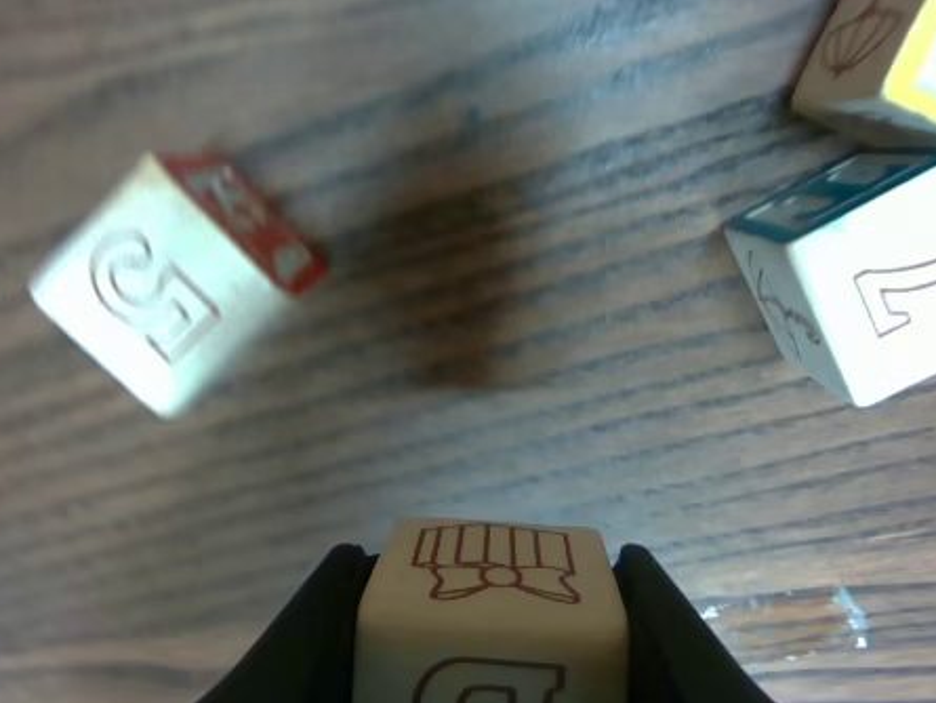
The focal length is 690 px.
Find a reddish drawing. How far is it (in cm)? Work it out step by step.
Position in the image: (478, 556)
Edges: (413, 560), (573, 565)
Size in pixels = √((573 − 413)² + (565 − 560)²) = 160 px
True size ≈ 2.0 cm
Distance from the camera = focal length × true size ÷ size in pixels = 690 × 2.0 ÷ 160 = 8.6 cm
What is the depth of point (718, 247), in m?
0.130
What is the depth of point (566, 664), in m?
0.073
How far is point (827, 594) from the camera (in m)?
0.150
